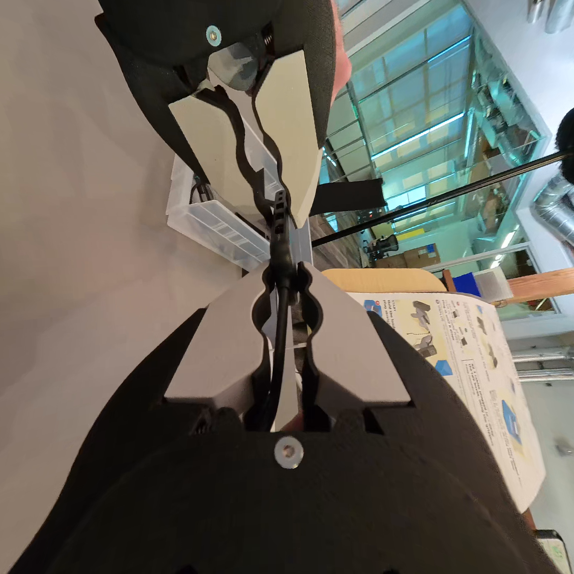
Input: I'm checking: the black hub at (279, 230) further than 0.06 meters from the camera?
Output: Yes.
Input: Pixel (488, 165): more than 6 meters from the lens or not?
Output: No.
Input: Are the camera and pixel (472, 357) separated by more than 0.7 meters?
Output: No.
Input: depth of pixel (534, 485)
Tell me briefly.
Output: Roughly 0.332 meters from the viewpoint.
Input: Not the pixel distance, the real one: how far is pixel (152, 83) from the black hub at (279, 230)? Tell me briefly.
Output: I get 0.086 meters.
Input: need distance pixel (534, 485) to pixel (148, 141)
Tell me briefly.
Output: Roughly 0.726 meters.
Input: Nearer to camera: pixel (227, 300), or pixel (550, 485)? Tell me briefly.
Output: That would be pixel (227, 300).
